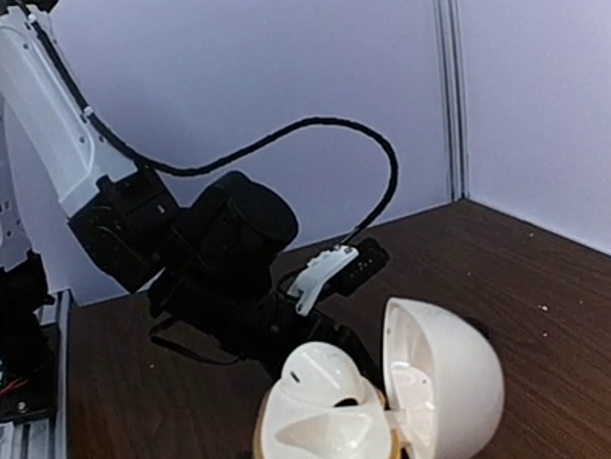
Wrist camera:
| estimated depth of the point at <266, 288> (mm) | 394 |
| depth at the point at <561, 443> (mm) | 363 |
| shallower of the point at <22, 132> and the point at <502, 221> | point at <22, 132> |
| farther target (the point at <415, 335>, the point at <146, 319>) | point at <146, 319> |
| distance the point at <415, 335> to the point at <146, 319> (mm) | 611 |
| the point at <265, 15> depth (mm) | 742 |
